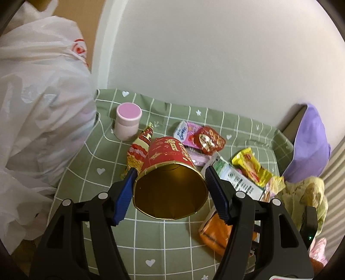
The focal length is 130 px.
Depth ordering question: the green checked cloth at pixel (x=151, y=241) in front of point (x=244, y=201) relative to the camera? No
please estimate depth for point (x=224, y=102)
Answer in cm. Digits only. 31.9
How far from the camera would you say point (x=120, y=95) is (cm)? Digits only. 27.3
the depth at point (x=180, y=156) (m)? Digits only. 0.128
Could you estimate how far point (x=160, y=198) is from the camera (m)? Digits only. 0.137
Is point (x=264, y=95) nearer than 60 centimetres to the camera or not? Yes
